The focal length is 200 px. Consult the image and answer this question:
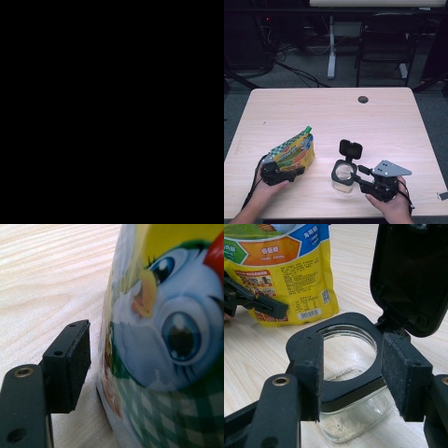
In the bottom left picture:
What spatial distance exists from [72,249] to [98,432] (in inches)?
6.23

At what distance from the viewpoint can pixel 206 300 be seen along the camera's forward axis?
0.148 ft

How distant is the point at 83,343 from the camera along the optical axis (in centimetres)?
9.0

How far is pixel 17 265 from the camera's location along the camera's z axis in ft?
0.542

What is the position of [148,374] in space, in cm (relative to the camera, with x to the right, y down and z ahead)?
(1.2, 1.2, 6.3)

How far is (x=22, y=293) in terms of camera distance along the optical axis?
5.86 inches

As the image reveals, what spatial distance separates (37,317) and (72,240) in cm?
10.1

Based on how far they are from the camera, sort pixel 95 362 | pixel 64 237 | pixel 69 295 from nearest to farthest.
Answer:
pixel 95 362
pixel 69 295
pixel 64 237

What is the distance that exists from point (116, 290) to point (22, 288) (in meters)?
0.100

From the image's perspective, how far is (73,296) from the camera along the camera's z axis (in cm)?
15.5

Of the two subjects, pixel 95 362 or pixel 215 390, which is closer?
pixel 215 390

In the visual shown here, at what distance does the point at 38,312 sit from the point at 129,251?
0.092 meters

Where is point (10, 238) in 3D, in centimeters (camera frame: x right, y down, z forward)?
(-8.8, -8.6, 18.5)

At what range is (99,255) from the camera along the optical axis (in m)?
0.192

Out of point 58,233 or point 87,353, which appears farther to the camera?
point 58,233

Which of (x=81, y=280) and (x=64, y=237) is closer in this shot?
(x=81, y=280)

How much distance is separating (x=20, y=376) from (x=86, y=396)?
0.157 feet

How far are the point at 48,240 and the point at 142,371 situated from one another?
176 millimetres

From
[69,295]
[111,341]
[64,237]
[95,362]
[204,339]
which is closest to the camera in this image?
[204,339]

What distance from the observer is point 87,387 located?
0.377 ft

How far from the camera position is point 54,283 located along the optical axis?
0.160 meters

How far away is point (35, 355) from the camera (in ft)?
0.400

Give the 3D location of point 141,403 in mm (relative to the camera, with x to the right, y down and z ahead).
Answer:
(10, 23, 69)
